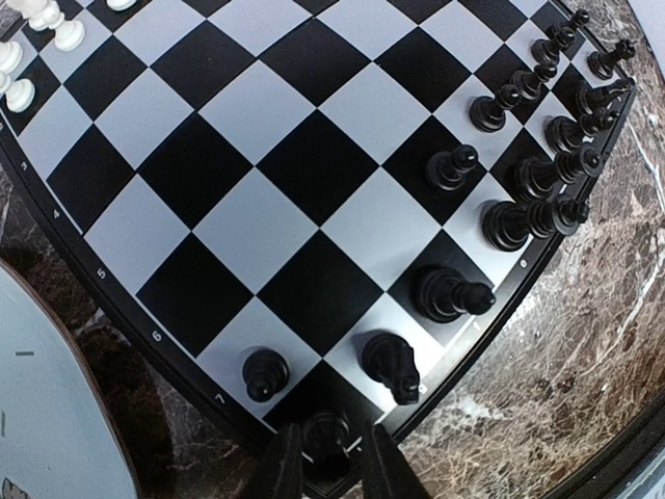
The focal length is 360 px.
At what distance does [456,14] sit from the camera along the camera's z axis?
0.13m

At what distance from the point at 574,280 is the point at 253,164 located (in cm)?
15.8

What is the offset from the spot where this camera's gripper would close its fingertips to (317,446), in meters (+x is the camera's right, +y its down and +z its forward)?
(-0.005, 0.016, 0.022)

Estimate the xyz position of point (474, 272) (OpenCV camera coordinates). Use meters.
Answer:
(0.056, 0.008, 0.125)

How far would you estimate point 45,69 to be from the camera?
0.378ft

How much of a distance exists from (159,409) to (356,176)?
12.2 centimetres

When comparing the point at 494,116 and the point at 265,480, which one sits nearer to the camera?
the point at 265,480

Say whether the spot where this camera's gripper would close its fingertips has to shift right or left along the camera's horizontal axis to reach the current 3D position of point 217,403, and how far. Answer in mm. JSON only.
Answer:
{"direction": "left", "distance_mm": 40}

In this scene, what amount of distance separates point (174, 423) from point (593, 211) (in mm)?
227

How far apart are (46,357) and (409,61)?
0.638ft

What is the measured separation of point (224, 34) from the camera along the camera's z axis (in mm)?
123

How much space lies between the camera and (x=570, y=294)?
0.481ft

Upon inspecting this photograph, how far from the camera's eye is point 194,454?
0.13m

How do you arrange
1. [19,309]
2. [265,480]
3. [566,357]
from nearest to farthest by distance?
[265,480] → [19,309] → [566,357]

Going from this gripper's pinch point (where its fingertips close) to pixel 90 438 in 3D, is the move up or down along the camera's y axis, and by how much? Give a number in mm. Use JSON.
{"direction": "down", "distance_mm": 24}

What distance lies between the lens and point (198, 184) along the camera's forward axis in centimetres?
11.9

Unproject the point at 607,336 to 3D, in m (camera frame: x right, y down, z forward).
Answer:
(0.154, 0.046, 0.148)

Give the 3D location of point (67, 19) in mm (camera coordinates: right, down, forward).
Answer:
(-126, -114, 117)

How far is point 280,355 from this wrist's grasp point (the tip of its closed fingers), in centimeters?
3.5

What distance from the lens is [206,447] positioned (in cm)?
12.9

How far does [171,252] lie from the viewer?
117 mm

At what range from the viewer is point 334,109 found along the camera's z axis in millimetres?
124

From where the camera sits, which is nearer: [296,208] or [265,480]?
[265,480]

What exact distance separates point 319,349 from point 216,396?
41 mm

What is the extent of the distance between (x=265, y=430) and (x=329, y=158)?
0.10 metres

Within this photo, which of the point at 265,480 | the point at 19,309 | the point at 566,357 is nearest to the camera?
the point at 265,480

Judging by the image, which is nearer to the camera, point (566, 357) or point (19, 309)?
point (19, 309)
